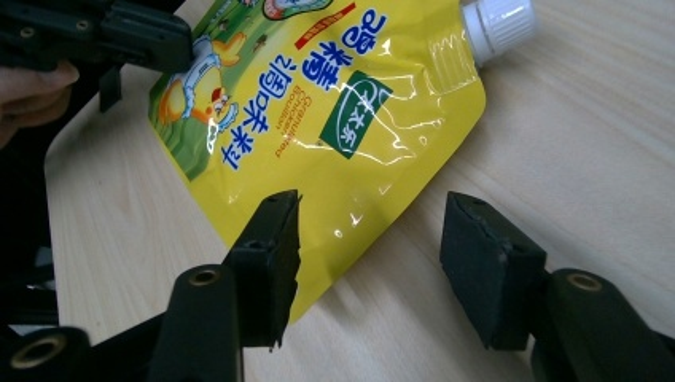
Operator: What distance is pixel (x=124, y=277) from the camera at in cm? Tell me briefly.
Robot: Estimated at 19.6cm.
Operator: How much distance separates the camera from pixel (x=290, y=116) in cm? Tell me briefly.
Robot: It's about 15.5cm away.
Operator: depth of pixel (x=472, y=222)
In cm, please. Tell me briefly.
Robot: Looks like 8.1cm.
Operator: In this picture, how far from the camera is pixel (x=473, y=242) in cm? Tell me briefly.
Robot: 8.1cm, roughly.
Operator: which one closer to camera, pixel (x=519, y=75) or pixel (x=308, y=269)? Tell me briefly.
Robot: Looks like pixel (x=308, y=269).
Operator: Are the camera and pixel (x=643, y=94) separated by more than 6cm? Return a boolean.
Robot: True
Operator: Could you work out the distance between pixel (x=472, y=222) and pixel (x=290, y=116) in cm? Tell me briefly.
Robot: Roughly 9.9cm.
